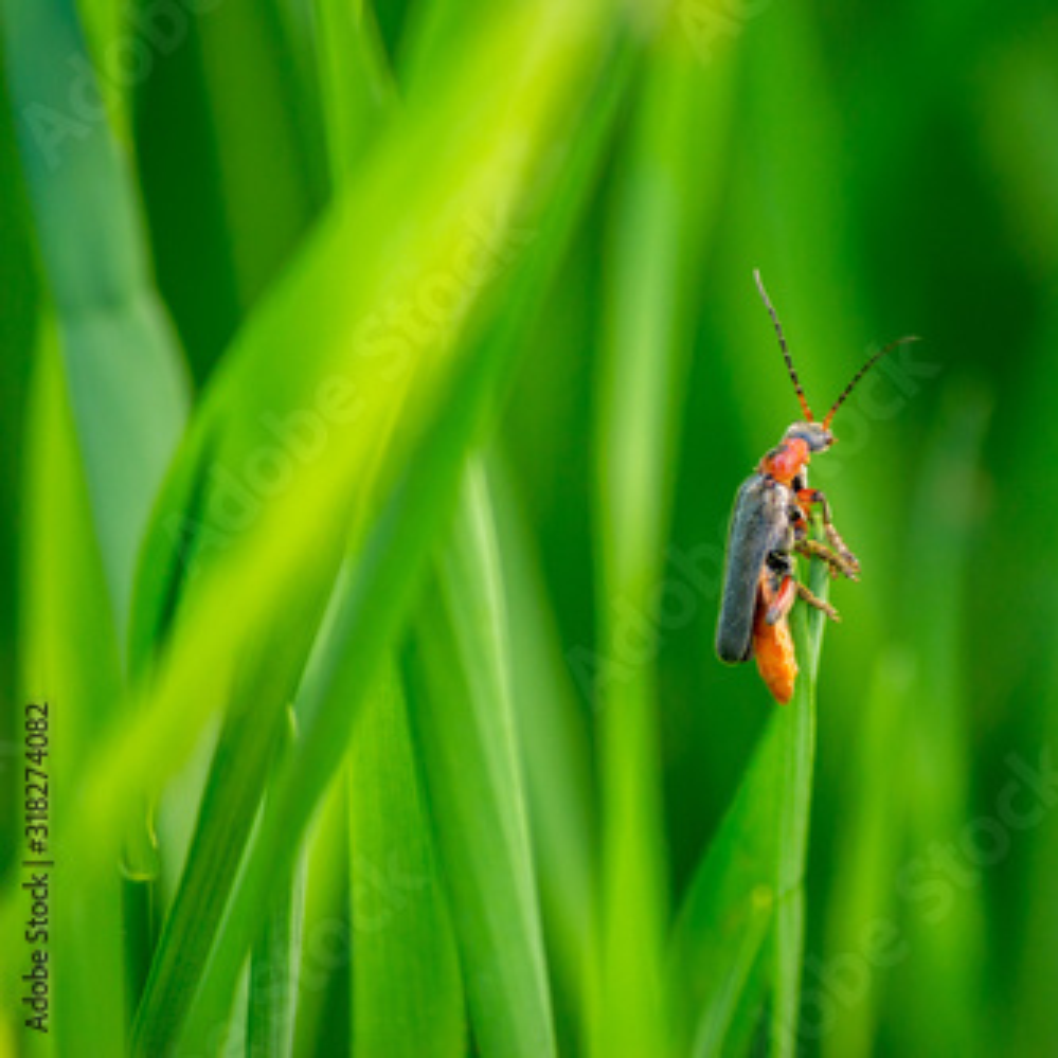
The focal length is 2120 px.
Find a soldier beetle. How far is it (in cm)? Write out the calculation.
Location: (779, 538)
Edge pixels: (760, 274), (773, 697)
Apparent size = √((773 - 760)² + (697 - 274)²) = 423 px
True size ≈ 2.0 cm
Distance = focal length · true size / apparent size = 2120 · 2.0 / 423 = 10.0 cm
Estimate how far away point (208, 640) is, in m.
0.062
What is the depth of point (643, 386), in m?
0.086
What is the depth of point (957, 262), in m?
0.111
